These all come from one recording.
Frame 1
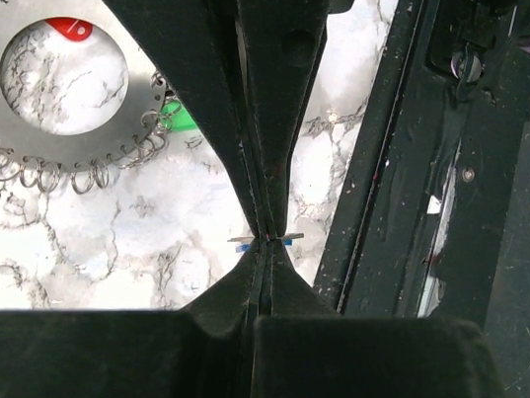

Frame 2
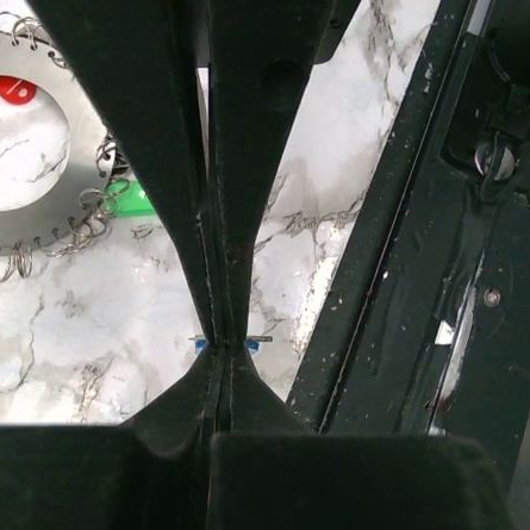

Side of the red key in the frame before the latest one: left.
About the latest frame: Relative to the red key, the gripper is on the right.
